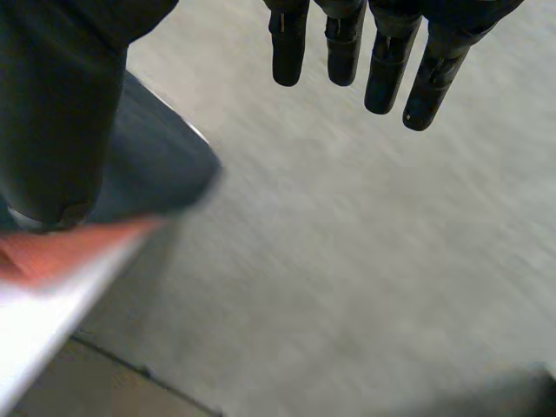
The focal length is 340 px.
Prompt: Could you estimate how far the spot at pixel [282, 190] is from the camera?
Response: Somewhere near 680 mm.

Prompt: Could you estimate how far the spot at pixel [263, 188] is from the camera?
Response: Somewhere near 681 mm.

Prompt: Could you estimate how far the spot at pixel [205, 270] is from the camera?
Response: Somewhere near 774 mm.

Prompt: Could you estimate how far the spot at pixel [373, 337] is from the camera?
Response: Somewhere near 818 mm.

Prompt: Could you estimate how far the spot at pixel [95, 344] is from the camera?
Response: Somewhere near 914 mm.

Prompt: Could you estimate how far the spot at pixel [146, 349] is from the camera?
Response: Somewhere near 900 mm.

